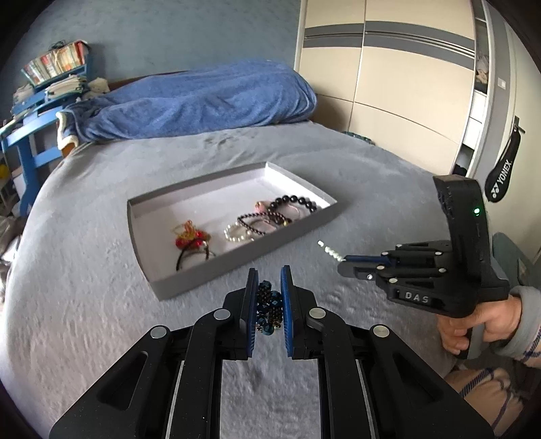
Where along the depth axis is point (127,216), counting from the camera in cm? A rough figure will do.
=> 25 cm
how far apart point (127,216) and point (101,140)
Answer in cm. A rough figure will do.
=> 78 cm
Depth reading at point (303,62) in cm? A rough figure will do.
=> 162 cm
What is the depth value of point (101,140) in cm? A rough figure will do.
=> 65 cm
